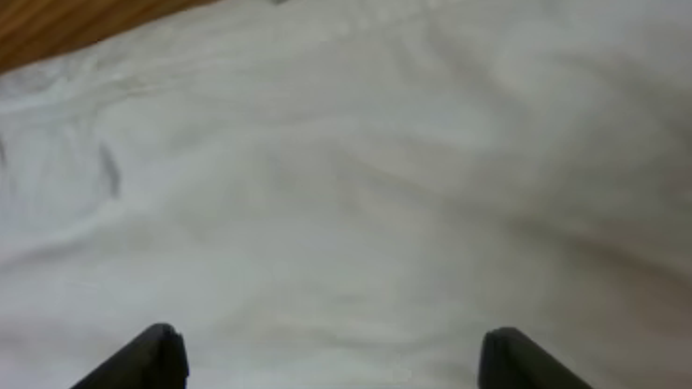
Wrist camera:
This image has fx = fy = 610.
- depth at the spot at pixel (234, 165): 25.1 centimeters
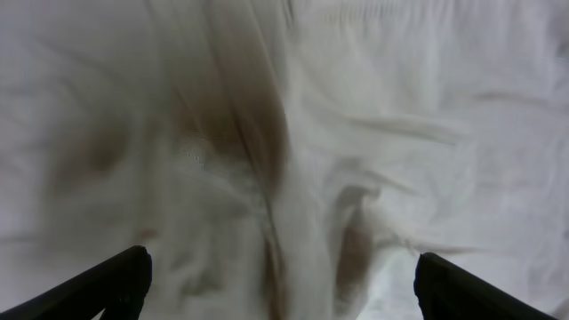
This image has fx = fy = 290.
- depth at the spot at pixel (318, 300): 19.0 centimeters
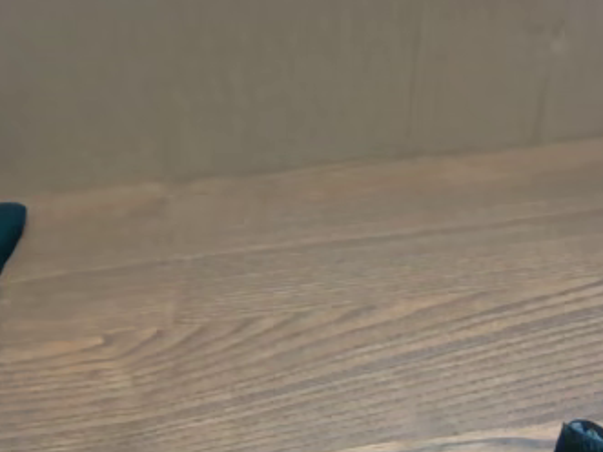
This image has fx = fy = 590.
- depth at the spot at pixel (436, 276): 44.3 centimeters
